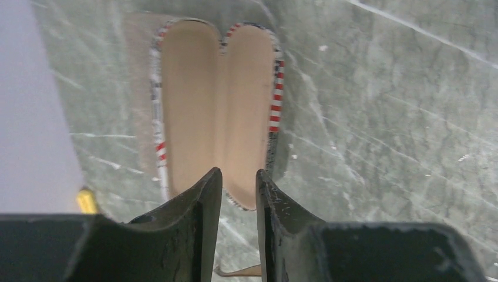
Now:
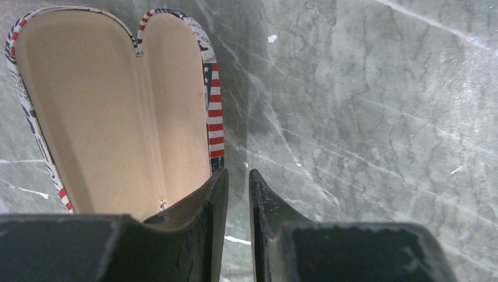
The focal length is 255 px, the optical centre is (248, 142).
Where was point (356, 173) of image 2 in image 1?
[380, 156]
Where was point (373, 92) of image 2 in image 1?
[398, 91]
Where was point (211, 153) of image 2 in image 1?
[269, 127]
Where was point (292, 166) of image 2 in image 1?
[328, 149]
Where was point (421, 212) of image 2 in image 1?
[433, 194]
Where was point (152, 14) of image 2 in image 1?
[240, 25]
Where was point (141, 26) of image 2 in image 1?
[229, 33]
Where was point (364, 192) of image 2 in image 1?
[386, 174]
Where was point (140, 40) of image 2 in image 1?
[226, 44]
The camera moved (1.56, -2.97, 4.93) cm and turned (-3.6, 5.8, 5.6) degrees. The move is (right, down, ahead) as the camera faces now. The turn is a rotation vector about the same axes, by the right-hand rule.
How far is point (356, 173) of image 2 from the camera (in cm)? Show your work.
Same point in image 1: (380, 156)
Lens distortion: small
Corrected for the turn = (380, 156) rotated by (3.6, -5.8, -5.6) degrees = (349, 129)
Shift in y = 129 - 173 = -44 px
Pixels from centre = 129 - 142 = -13 px
Depth = (focal length * move down - pixels from centre * move ahead) / shift = (255 * (-2.97) - (-13) * 4.93) / (-44) = (-757.35 - (-64.09)) / (-44) = -693.26 / (-44) = 15.8 cm
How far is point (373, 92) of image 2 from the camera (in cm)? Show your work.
Same point in image 1: (398, 91)
Lens distortion: small
Corrected for the turn = (398, 91) rotated by (3.6, -5.8, -5.6) degrees = (361, 64)
Shift in y = 64 - 92 = -28 px
Pixels from centre = 64 - 142 = -78 px
Depth = (focal length * move down - pixels from centre * move ahead) / shift = (255 * (-2.97) - (-78) * 4.93) / (-28) = (-757.35 - (-384.54)) / (-28) = -372.81 / (-28) = 13.3 cm
